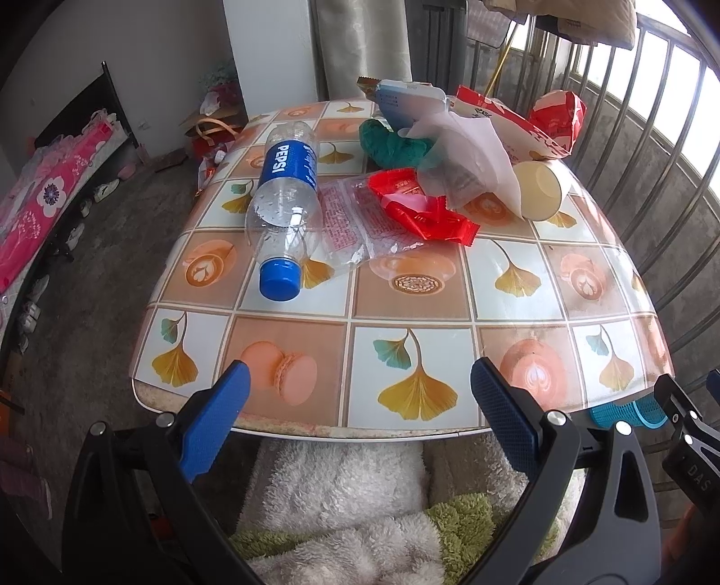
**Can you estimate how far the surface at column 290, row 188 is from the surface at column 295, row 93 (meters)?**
Somewhere around 0.863 meters.

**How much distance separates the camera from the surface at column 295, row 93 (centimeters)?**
About 79.8 centimeters from the camera.

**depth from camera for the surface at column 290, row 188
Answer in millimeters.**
Close to 216 millimeters.

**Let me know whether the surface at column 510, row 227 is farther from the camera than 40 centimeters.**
No

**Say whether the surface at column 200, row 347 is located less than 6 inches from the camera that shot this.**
No

